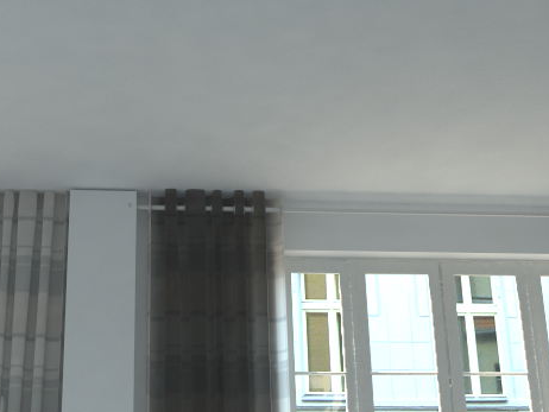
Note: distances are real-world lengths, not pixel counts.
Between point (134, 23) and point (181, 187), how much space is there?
1.65m

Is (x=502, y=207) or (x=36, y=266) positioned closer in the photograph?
(x=36, y=266)

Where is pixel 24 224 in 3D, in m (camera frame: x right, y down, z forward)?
(-1.40, 0.11, 5.87)

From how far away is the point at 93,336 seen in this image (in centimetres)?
561

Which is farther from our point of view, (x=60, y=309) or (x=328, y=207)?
(x=328, y=207)

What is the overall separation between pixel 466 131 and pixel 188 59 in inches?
62.3

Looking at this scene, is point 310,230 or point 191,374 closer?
point 191,374

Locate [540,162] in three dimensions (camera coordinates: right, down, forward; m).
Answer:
(1.46, -0.24, 5.87)

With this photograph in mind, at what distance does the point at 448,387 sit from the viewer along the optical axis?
5.98m

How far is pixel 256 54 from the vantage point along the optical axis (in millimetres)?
4748

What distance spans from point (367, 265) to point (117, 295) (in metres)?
1.50

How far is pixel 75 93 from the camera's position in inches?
197

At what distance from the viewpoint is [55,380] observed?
557 centimetres

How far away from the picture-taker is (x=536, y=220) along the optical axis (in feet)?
20.9

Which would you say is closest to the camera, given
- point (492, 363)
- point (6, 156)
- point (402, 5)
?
point (402, 5)

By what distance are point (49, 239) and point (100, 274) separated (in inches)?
14.4

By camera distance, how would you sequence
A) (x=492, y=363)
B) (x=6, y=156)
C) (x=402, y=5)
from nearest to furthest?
(x=402, y=5)
(x=6, y=156)
(x=492, y=363)

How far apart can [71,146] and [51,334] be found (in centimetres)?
104

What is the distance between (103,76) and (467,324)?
264 cm

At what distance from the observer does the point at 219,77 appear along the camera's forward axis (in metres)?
4.92

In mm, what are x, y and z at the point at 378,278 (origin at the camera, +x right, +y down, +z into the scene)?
(611, 428, 6205)

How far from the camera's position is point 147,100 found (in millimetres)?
5091

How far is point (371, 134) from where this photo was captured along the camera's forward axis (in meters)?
5.50
